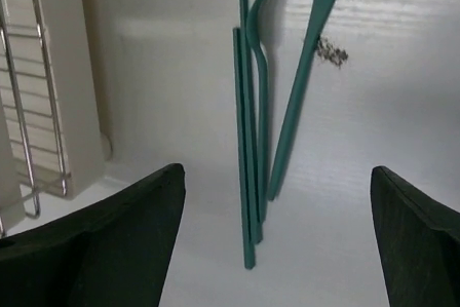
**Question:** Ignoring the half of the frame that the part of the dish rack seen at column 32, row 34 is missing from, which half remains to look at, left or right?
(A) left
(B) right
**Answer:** A

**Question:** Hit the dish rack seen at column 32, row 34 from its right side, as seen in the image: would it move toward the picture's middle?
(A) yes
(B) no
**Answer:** B

